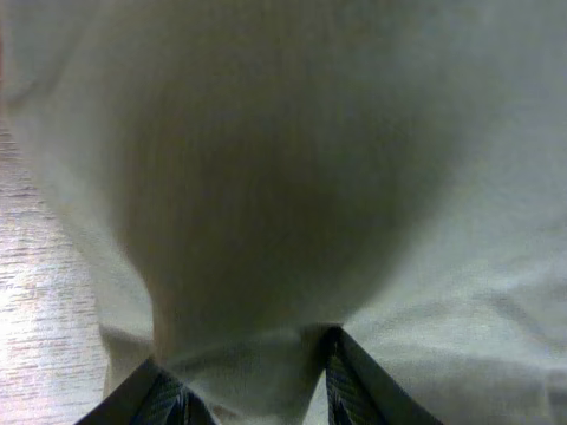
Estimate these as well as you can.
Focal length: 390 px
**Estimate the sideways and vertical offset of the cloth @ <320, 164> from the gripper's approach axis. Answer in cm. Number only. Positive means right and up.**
[1.5, 4.1]

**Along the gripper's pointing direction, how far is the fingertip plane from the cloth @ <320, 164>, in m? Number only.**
0.021

